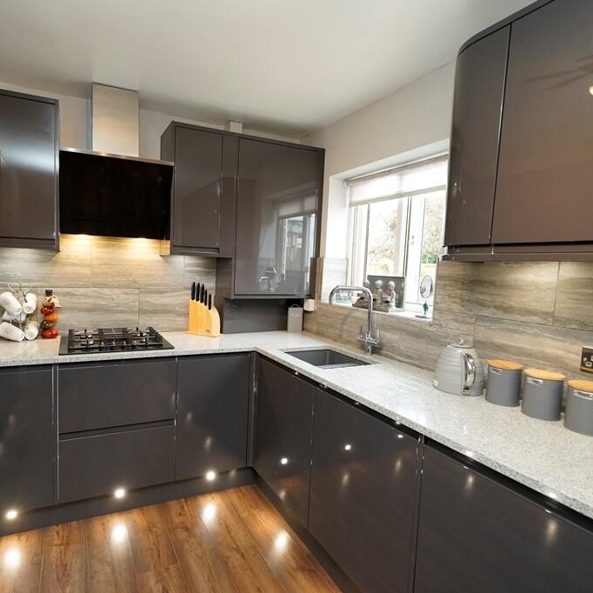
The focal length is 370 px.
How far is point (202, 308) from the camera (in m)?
2.49
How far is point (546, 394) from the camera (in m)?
1.23
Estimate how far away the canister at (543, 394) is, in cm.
128.9
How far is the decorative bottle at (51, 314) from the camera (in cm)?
224.0
